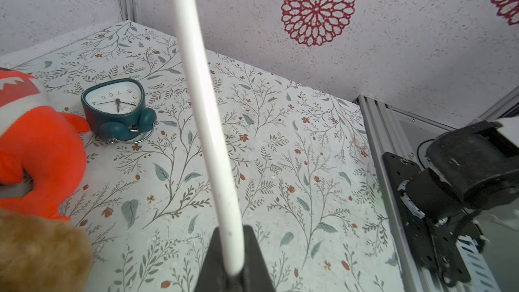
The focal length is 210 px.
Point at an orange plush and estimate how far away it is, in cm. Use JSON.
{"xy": [15, 134], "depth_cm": 21.8}
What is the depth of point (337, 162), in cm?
38.8
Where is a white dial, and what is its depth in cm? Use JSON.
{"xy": [115, 97], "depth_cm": 31.2}
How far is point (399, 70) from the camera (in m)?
0.524
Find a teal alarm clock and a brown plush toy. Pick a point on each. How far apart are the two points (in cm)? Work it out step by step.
Teal alarm clock: at (120, 117), depth ≈ 29.3 cm
Brown plush toy: at (23, 256), depth ≈ 15.9 cm
Offset in the image plane ≈ 10.3 cm
Depth offset = 29.3 - 15.9 = 13.4 cm
Total distance = √(offset in the image plane² + depth offset²) = √(10.3² + 13.4²) = 16.9 cm
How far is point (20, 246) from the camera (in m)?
0.163
